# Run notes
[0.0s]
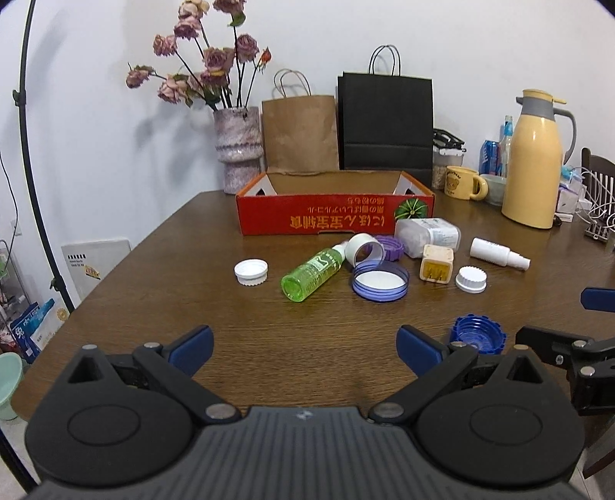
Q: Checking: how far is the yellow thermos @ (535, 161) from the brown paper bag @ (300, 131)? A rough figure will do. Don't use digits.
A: Sixty centimetres.
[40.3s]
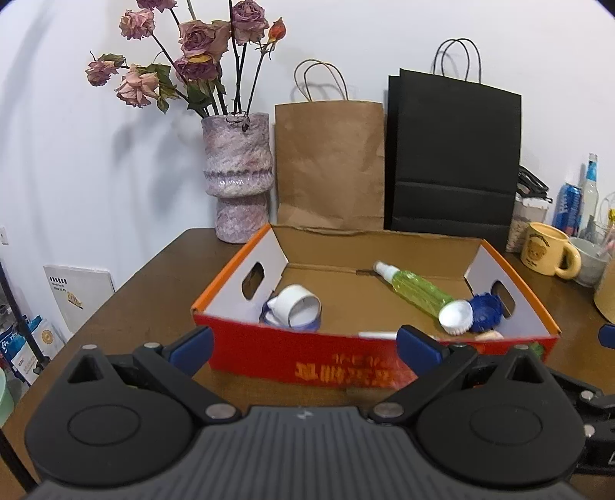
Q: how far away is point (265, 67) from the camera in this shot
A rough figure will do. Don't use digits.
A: Forty-nine centimetres.
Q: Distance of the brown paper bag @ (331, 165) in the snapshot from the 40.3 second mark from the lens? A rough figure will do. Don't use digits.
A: Fifty centimetres.
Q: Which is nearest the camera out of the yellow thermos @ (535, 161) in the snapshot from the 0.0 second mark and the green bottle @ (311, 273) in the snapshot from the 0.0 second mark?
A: The green bottle.
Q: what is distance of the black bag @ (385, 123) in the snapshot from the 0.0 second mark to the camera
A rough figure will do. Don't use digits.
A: Sixty-eight centimetres.
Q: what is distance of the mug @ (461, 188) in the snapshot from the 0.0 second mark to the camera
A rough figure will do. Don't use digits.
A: Sixty-seven centimetres.
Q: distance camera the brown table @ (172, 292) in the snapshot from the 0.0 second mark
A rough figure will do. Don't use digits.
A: Thirty-three centimetres.
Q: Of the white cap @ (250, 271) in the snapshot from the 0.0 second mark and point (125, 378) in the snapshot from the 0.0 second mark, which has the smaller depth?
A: Point (125, 378) in the snapshot from the 0.0 second mark.
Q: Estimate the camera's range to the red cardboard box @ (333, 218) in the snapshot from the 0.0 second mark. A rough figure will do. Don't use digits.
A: Forty-six centimetres.
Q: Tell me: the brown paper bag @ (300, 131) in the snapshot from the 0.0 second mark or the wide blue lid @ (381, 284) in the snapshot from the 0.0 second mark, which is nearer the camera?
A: The wide blue lid.
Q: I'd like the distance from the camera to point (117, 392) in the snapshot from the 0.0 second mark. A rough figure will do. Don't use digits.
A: Six centimetres.
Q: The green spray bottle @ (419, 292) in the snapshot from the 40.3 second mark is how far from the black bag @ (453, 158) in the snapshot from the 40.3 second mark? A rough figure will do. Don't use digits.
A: Twenty-six centimetres.
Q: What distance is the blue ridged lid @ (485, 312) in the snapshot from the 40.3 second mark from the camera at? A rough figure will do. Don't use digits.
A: Twenty-eight centimetres.
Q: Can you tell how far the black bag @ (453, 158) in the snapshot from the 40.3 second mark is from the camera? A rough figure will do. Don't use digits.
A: Forty-three centimetres.
